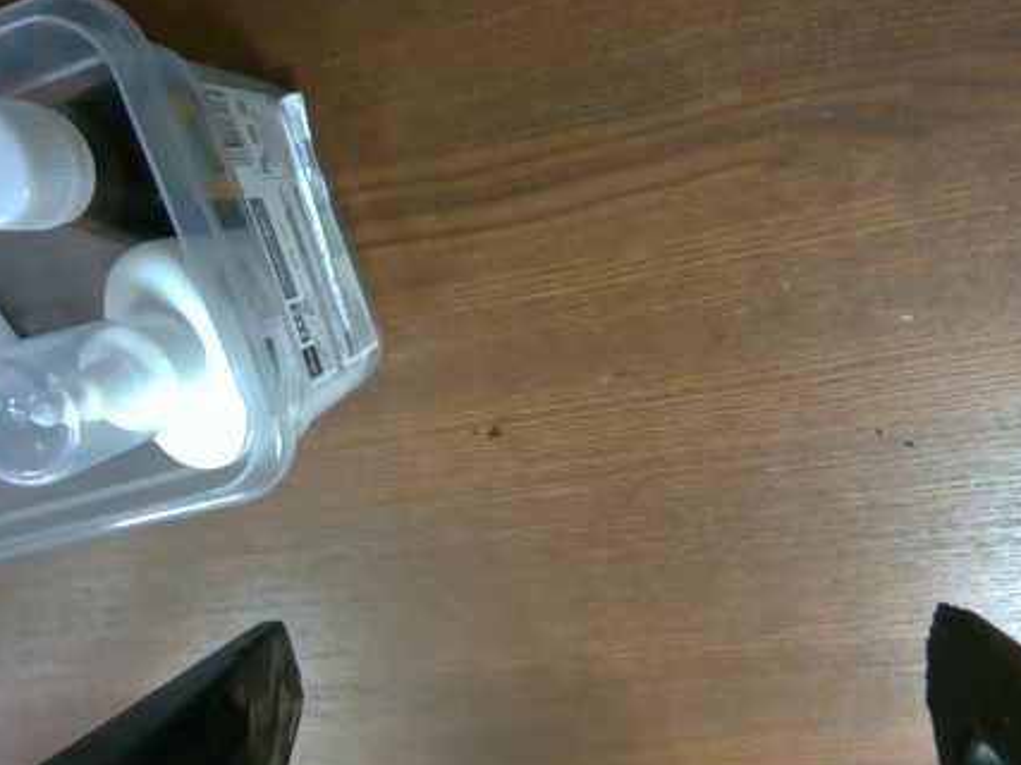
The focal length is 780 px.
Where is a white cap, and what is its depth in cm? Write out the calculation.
Pixel: (5, 158)
Edge pixels: (7, 99), (7, 228)
Apparent size = 228 - 99 = 129 px
Actual size: about 2.9 cm
Distance from the camera = focal length * actual size / apparent size = 780 * 2.9 / 129 = 17.5 cm
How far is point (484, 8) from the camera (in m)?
0.261
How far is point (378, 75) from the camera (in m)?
0.272
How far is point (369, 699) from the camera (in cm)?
34.7
